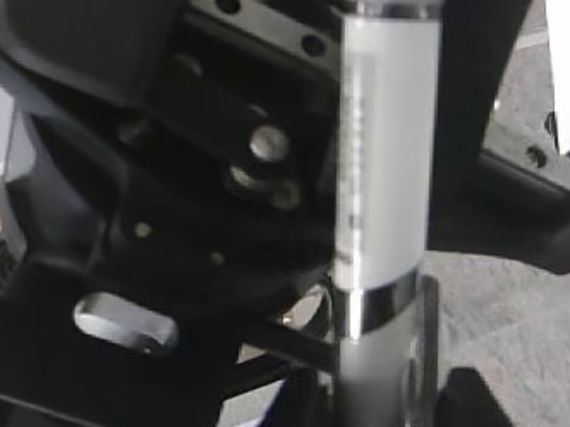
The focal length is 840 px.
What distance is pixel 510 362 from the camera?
4.033ft

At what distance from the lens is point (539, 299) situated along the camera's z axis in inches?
44.63

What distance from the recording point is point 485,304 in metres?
1.292

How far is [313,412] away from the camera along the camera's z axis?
102 millimetres

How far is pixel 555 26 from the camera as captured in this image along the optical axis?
484 mm

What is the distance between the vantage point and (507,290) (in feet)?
4.000
